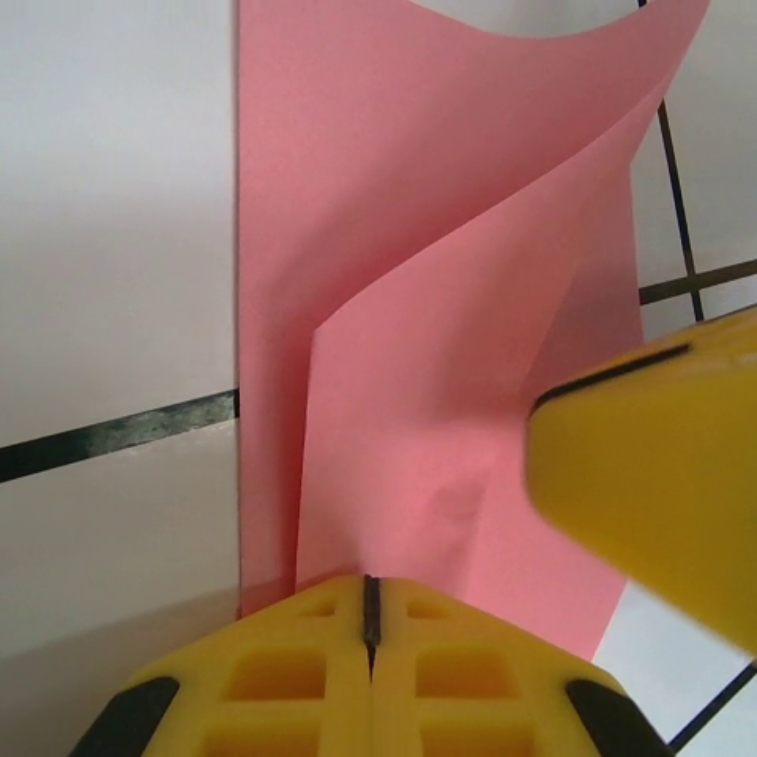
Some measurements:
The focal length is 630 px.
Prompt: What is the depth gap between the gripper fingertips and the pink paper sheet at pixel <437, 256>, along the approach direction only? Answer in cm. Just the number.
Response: 4

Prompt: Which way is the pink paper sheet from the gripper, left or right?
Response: right

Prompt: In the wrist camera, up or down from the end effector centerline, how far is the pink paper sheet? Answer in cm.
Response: up: 4

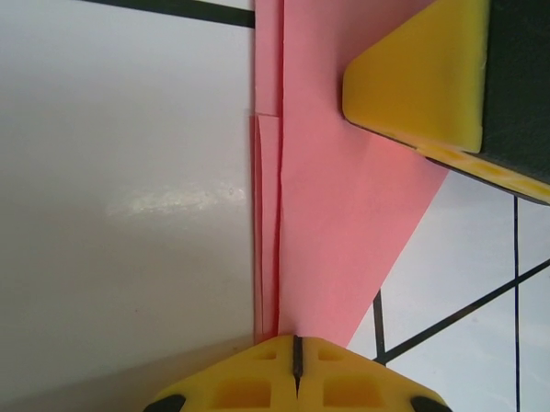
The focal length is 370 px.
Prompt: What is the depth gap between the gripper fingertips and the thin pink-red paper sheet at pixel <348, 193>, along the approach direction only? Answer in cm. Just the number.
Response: 3

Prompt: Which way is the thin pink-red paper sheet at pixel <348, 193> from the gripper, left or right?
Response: right

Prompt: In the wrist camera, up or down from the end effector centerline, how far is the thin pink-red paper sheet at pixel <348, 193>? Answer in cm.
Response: up: 3

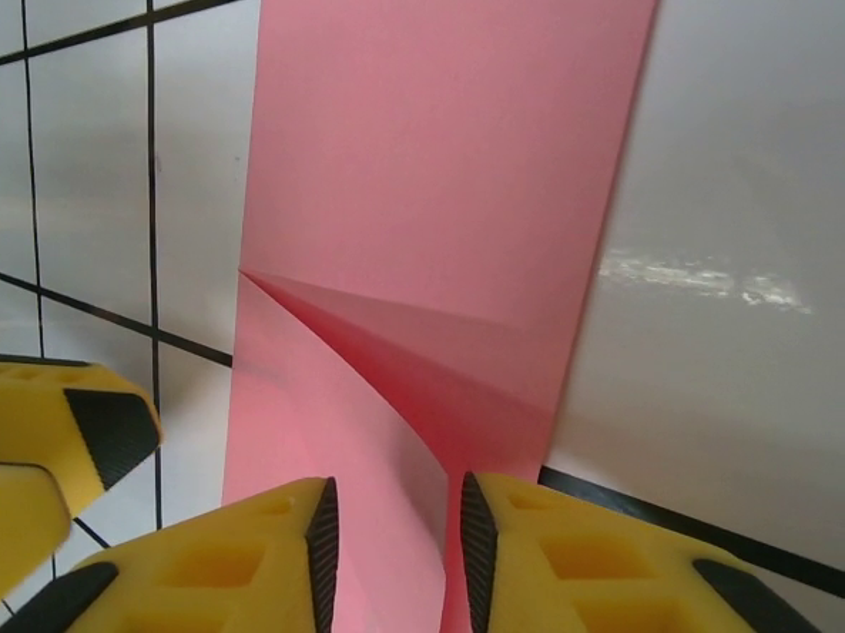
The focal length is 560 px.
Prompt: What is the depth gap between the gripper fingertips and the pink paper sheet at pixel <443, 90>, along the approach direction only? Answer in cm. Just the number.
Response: 5

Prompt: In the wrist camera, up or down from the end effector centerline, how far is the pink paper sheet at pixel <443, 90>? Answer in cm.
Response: up: 6

